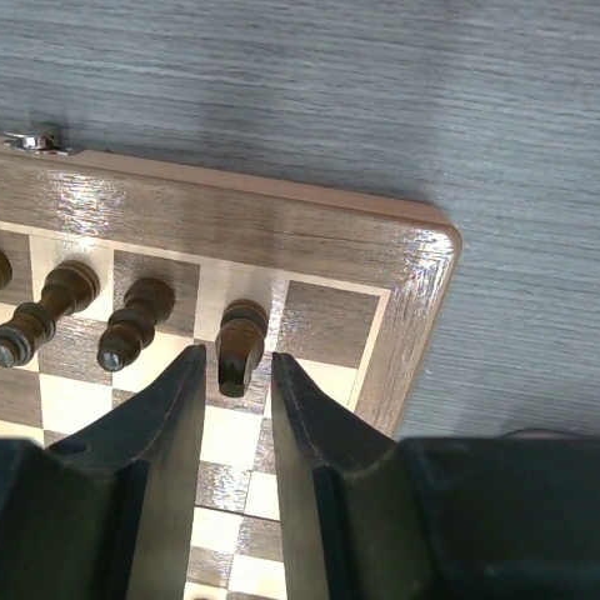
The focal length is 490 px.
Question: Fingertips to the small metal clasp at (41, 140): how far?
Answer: The gap is 9.9 cm.

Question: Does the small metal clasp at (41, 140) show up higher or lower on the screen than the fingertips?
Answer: In the picture, the small metal clasp at (41, 140) appears higher than the fingertips.

